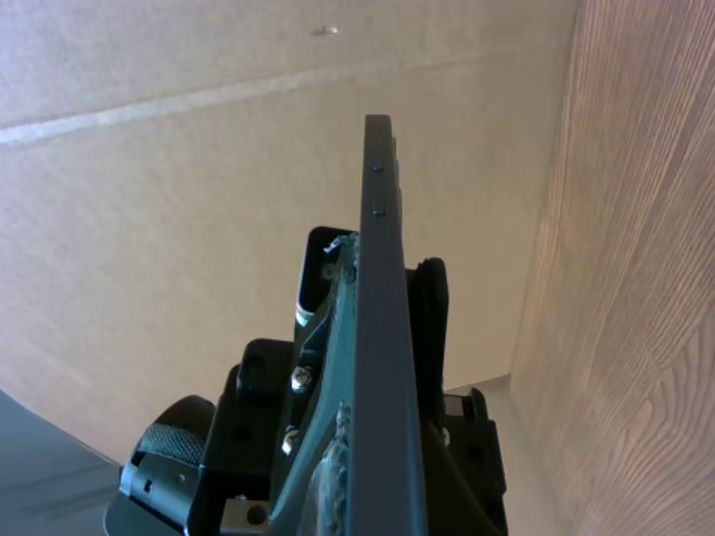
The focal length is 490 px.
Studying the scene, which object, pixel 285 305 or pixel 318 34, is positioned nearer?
pixel 318 34

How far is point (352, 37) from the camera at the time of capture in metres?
0.411

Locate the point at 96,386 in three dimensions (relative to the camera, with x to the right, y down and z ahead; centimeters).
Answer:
(-36.3, 16.6, 70.8)

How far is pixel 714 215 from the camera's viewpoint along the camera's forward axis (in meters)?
0.318

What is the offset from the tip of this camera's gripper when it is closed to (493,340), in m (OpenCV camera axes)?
(0.228, 0.090, 0.723)

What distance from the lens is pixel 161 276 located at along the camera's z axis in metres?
0.576

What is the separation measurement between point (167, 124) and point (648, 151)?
40.9 centimetres

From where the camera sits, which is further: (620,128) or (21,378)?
(21,378)

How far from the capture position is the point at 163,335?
652 millimetres

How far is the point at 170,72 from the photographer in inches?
16.15

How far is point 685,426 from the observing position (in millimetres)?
412

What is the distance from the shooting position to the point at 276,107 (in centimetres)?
44.7

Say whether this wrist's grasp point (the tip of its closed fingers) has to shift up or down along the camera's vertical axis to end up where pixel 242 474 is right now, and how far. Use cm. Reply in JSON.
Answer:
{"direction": "down", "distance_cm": 3.1}

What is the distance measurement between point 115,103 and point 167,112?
0.040 metres

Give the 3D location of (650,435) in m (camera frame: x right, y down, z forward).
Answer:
(0.306, 0.175, 0.477)

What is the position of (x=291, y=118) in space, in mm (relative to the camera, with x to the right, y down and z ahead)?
(-60, -140, 457)

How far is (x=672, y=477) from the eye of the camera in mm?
456

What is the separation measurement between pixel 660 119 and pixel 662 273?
0.130 m

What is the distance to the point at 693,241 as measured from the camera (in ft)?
1.130

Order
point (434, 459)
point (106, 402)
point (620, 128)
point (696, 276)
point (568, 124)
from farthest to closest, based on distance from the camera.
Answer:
point (106, 402) → point (568, 124) → point (620, 128) → point (696, 276) → point (434, 459)

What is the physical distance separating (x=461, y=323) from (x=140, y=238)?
0.470 meters

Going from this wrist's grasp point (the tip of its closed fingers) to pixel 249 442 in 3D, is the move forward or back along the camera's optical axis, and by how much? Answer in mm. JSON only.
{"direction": "forward", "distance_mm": 68}

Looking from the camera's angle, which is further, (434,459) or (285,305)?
(285,305)

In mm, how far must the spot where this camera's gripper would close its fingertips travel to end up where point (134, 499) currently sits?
186

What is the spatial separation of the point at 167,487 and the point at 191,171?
0.330 meters

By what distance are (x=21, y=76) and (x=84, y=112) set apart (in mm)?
46

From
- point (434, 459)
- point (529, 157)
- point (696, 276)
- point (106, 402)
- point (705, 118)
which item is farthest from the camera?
point (106, 402)
